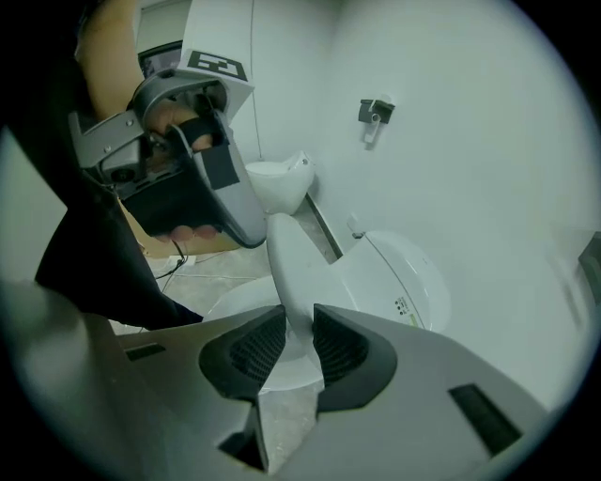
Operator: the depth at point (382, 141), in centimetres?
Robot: 63.4
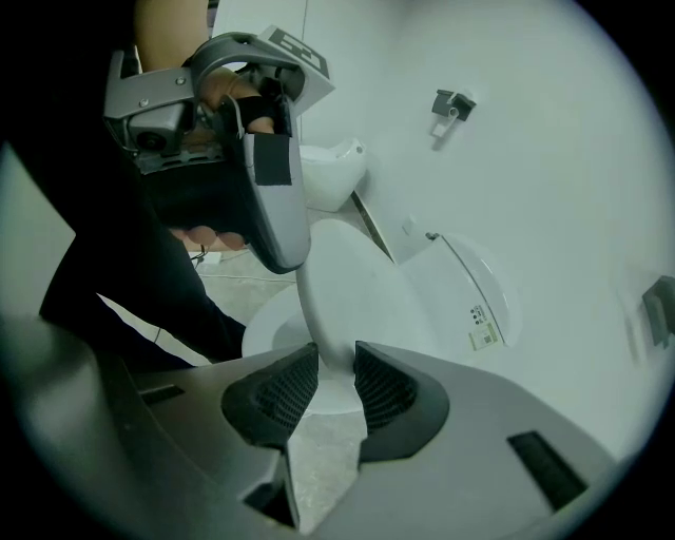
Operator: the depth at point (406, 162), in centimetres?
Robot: 88.6
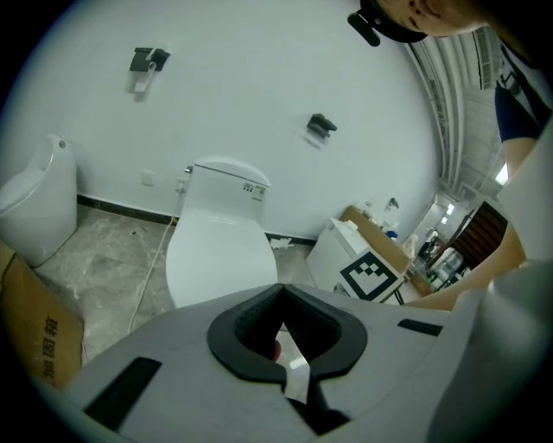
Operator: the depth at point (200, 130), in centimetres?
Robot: 59.1
